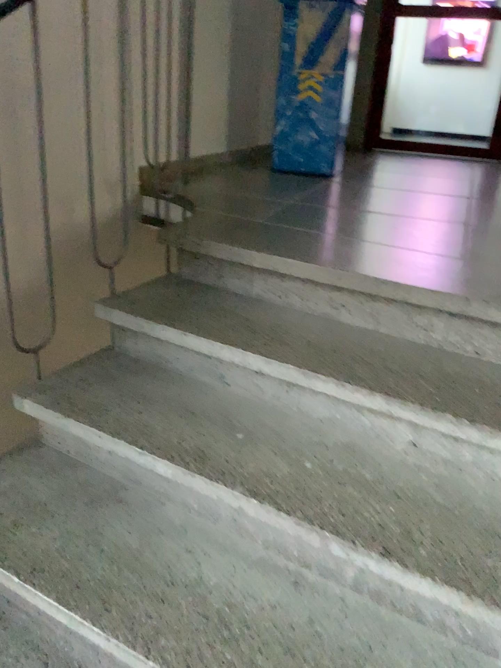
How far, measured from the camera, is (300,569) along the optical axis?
1.19 meters

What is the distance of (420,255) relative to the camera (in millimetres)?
1732

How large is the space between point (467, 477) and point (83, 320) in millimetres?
1660

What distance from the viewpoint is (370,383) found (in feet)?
4.32

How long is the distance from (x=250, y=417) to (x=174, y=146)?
1774mm

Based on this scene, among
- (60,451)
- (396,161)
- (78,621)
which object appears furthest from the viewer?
(396,161)

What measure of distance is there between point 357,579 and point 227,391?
0.60 metres

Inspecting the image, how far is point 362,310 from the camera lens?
1.60 meters

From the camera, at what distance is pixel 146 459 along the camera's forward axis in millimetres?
1289

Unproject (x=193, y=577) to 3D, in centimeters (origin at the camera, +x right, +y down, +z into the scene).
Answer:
(-12, 52, 117)

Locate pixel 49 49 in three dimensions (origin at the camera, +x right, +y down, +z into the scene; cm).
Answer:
(-68, -94, 188)

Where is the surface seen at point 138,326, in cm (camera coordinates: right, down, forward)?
(-31, 0, 155)

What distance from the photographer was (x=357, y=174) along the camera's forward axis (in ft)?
11.1

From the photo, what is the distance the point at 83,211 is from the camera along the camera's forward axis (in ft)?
7.32

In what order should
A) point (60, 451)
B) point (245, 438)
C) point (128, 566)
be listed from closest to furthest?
point (128, 566) → point (245, 438) → point (60, 451)

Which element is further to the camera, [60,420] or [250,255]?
[250,255]

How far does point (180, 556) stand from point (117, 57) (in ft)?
6.33

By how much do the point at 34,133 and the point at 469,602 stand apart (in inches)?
72.2

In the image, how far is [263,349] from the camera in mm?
1431

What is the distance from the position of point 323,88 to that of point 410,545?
2.52 m

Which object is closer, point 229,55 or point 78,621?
point 78,621

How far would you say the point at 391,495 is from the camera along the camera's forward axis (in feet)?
3.90
